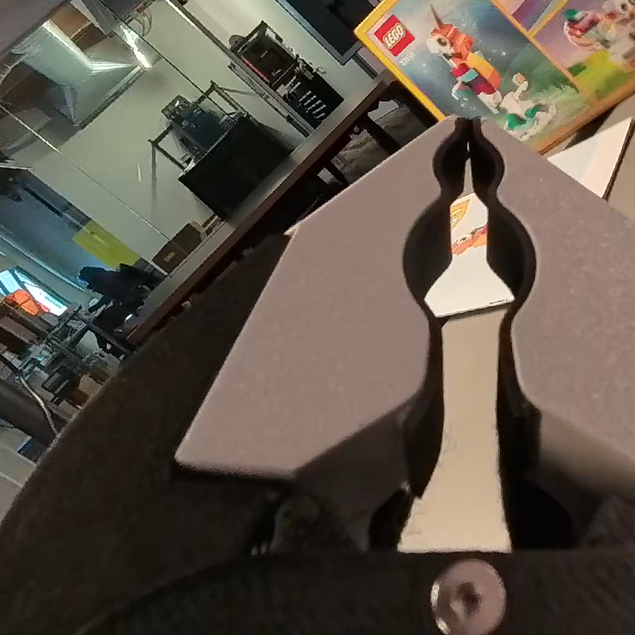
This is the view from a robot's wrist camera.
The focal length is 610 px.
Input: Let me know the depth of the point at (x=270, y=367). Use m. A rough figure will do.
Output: 0.08 m.
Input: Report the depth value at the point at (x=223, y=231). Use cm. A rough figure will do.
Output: 258 cm.
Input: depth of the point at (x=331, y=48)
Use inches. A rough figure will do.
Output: 77 in.
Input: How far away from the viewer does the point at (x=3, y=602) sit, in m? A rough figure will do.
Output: 0.07 m.
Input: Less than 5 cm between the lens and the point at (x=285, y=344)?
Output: Nope.
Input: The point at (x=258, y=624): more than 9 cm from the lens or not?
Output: Nope.
